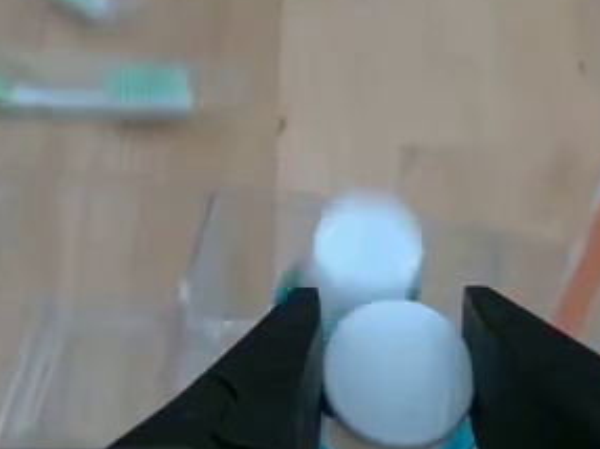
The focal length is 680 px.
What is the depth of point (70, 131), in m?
0.248
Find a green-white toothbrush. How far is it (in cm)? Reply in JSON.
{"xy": [145, 91], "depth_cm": 24.7}
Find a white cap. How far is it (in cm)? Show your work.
Position in the image: (397, 382)
Endpoints: (397, 301), (397, 447)
Apparent size = 447 - 301 = 146 px
Real size ≈ 2.1 cm
Depth = focal length * real size / apparent size = 680 * 2.1 / 146 = 9.8 cm
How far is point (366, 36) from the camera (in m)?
0.290
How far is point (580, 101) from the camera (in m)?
0.288
